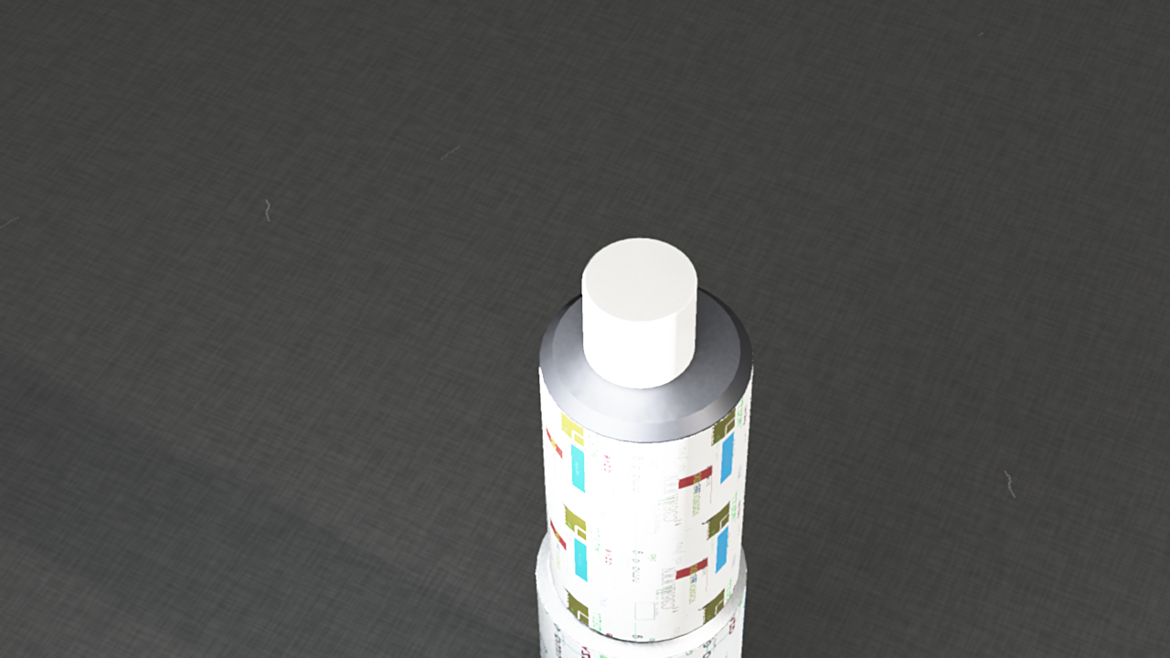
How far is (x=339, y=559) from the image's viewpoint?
100.3cm

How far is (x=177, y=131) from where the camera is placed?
117.6 cm

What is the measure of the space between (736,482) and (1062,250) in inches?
17.66

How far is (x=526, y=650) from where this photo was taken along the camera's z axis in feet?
3.19

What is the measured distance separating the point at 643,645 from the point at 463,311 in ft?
1.18

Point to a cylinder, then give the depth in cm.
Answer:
(639, 312), 65.8 cm

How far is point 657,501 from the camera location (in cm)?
69.5

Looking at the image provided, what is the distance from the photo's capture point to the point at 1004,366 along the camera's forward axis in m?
1.07

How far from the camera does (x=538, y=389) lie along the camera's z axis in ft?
3.49

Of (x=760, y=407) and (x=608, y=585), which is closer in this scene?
(x=608, y=585)

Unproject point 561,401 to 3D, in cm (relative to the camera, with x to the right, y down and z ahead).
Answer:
(-0.7, 2.2, 68.0)

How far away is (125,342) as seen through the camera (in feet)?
3.56

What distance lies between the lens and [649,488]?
690 millimetres

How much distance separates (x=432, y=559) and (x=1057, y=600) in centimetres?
27.7

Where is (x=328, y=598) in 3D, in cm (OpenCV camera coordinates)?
(-11.3, 11.9, 99.0)

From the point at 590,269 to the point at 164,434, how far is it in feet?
1.43

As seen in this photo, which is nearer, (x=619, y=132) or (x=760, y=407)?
(x=760, y=407)

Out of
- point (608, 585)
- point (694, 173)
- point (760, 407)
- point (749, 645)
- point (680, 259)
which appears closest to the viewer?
point (680, 259)
